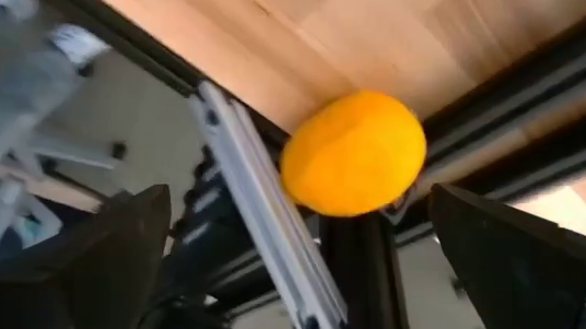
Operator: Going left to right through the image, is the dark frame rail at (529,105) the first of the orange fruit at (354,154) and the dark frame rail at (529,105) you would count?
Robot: no
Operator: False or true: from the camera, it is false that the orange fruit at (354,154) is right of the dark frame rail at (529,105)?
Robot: true
